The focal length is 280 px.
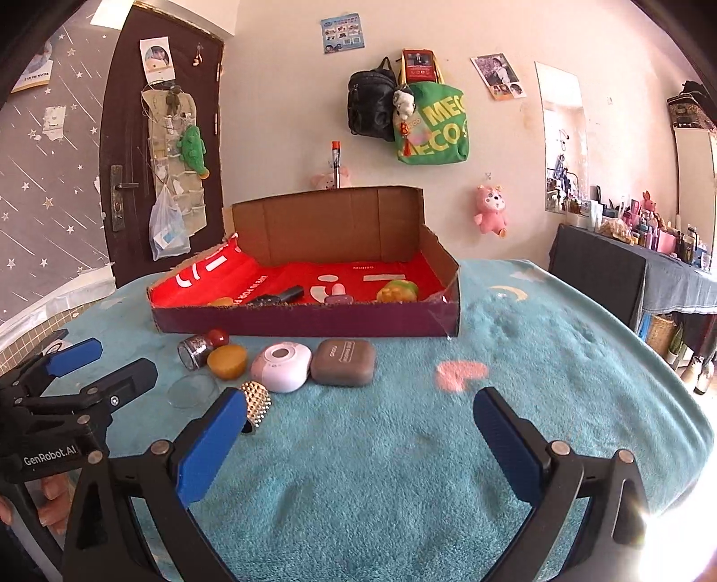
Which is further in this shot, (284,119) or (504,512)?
(284,119)

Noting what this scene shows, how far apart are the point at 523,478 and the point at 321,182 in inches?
51.71

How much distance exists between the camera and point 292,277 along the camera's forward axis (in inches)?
16.98

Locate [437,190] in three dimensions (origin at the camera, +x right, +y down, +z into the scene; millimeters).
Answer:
(368, -570, 1175)

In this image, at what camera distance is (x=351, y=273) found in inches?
17.80

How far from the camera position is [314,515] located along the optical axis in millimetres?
108

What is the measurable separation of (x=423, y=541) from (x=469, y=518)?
0.026 meters

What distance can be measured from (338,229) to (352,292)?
6.09 inches

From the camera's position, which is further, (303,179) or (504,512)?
(303,179)

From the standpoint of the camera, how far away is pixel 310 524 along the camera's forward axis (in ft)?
0.337

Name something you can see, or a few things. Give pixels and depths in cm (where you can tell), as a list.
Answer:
- dark side table (628,273)
- gold studded cylinder (256,403): 16.2 cm
- brown case (343,363): 20.3 cm

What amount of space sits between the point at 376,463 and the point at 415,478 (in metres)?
0.024

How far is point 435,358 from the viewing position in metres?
0.229

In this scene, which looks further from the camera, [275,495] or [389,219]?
[389,219]

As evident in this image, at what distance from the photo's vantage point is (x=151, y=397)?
0.182 metres

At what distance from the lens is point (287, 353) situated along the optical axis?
209 mm

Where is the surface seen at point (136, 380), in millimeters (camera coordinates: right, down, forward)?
(-120, 37, 108)

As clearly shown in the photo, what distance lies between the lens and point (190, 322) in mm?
271
